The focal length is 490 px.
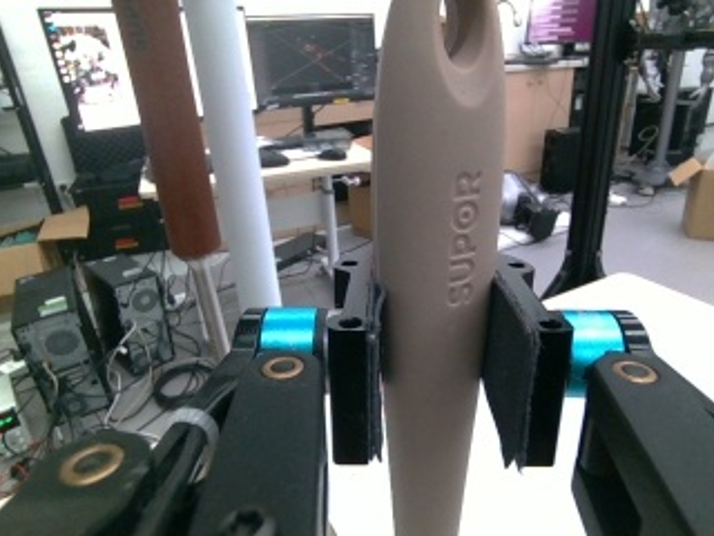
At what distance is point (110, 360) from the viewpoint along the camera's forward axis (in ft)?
5.066

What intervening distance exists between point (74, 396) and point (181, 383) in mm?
307

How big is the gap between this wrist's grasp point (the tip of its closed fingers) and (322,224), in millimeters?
2048

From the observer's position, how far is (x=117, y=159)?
8.921ft

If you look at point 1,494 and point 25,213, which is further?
point 25,213

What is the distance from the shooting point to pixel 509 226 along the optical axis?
264.1 cm

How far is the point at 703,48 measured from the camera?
3.624 feet

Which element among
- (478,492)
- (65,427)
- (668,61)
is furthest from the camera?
(668,61)

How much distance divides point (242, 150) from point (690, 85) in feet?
14.491

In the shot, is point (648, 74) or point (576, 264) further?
point (648, 74)

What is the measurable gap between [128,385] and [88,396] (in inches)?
5.92

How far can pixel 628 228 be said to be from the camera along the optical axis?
264.2 cm

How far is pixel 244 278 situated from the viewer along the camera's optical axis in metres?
0.216

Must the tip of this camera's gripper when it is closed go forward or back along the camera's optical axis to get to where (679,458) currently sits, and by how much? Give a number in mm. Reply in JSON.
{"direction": "back", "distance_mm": 61}

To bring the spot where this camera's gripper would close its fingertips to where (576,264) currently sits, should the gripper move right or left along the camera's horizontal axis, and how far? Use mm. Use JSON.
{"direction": "right", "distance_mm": 703}

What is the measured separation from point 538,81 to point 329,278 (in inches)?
83.87

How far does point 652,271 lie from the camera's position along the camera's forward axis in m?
2.165

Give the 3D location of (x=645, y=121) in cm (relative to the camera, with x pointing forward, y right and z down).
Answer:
(350.4, 217.2, -109.8)

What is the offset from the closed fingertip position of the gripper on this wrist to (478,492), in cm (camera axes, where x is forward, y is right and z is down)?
(31.4, 9.4, 19.3)

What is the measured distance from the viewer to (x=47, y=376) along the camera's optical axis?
144.1cm

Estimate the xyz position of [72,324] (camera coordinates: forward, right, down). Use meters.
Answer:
(1.440, -0.822, 0.165)

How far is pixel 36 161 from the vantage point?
8.058 ft

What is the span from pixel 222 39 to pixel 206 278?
0.283ft

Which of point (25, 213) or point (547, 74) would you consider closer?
point (25, 213)

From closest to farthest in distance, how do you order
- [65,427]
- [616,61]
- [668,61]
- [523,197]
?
[616,61], [65,427], [523,197], [668,61]

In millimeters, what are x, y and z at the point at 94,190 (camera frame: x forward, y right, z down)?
(2536, -1337, -394)

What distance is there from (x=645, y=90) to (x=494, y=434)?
387.1cm
